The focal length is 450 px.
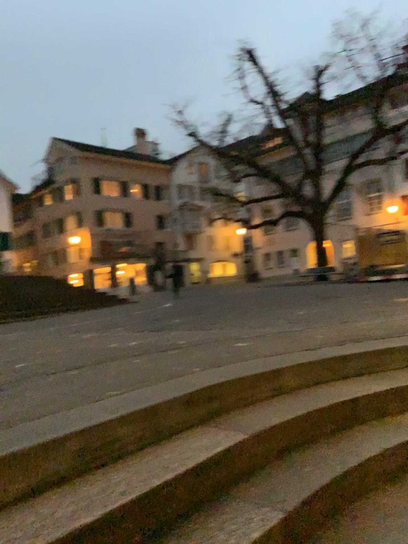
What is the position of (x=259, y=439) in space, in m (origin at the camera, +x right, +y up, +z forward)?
(0.25, -0.78, 2.05)

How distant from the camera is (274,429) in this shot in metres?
2.10

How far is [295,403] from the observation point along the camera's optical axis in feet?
8.00

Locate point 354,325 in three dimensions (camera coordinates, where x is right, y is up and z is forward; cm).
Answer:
(146, -57, 436)

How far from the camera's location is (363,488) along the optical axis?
1.94m

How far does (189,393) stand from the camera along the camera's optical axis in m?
2.13

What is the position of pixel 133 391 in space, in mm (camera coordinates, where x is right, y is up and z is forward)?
(-339, -612, 2223)

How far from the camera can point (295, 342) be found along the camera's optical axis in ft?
12.1

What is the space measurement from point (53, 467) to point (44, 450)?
0.06m

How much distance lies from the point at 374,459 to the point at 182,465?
3.03 ft

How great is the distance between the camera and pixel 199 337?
460cm

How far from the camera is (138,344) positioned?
450 cm

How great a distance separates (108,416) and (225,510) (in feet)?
1.85

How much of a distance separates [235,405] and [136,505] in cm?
98

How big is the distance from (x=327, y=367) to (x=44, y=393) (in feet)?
5.53

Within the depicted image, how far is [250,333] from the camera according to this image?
4582 millimetres

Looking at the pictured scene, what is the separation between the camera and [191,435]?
6.63 feet
